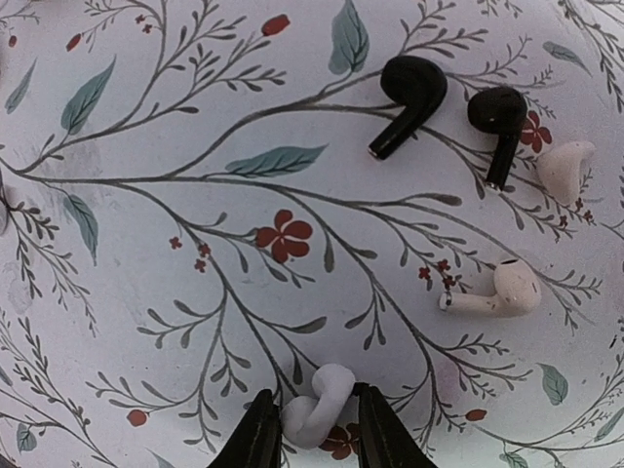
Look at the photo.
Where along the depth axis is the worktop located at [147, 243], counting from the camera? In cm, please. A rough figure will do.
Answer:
About 10 centimeters from the camera.
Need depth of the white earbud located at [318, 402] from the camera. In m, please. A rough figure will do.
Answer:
It's 0.10 meters away.
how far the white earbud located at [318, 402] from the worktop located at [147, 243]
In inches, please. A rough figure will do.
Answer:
They're about 3 inches apart.
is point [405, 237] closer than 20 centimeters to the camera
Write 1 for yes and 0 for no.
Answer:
1
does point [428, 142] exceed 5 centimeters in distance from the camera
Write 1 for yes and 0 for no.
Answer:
1
